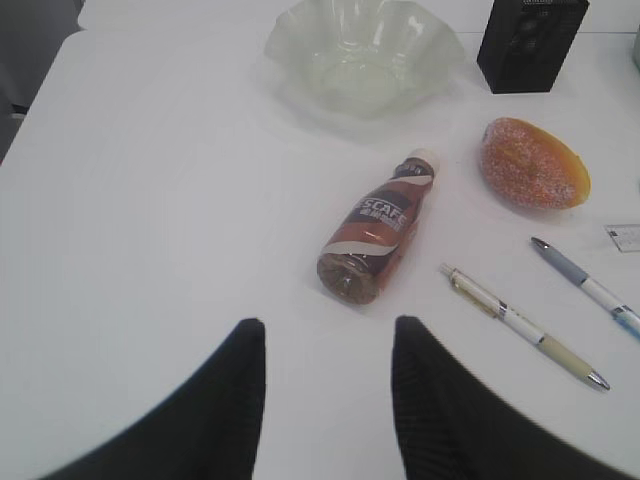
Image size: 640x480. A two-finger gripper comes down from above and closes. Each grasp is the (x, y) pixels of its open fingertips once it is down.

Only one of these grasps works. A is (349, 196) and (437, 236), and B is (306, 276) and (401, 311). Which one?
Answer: A

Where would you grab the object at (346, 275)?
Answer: [[355, 200], [429, 232]]

